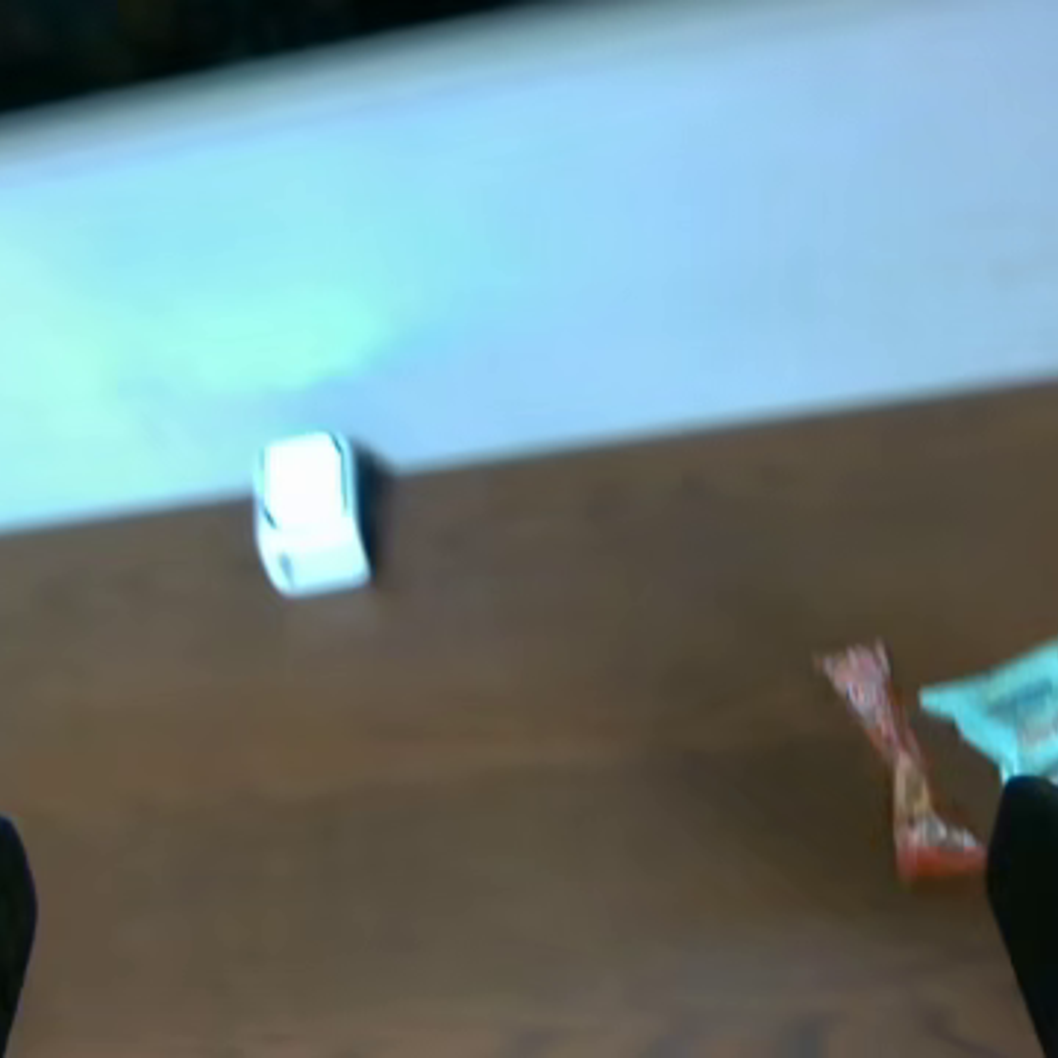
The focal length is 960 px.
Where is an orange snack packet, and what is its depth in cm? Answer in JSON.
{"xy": [936, 847], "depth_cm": 59.1}
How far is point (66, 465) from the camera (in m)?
0.953
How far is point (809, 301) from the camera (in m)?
0.816
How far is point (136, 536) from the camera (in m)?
0.966
